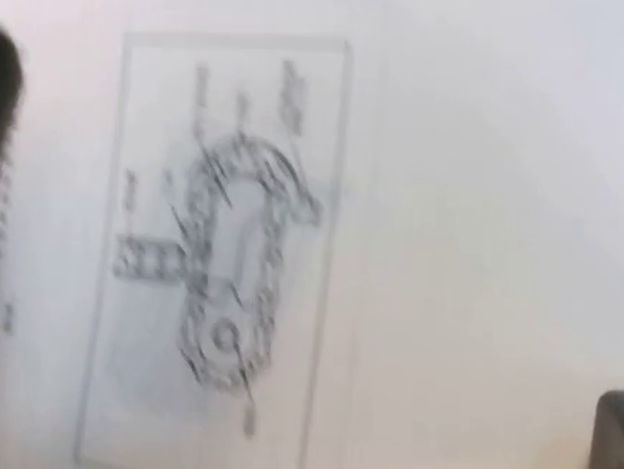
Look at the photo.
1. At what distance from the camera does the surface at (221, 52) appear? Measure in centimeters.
about 16.2 cm
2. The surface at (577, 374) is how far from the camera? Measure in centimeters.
about 12.8 cm
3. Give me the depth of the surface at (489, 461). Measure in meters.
about 0.130 m
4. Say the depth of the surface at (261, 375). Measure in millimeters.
about 146 mm
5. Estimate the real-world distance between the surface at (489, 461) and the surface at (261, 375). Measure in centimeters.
about 4.0 cm
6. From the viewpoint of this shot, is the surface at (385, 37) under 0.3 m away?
yep
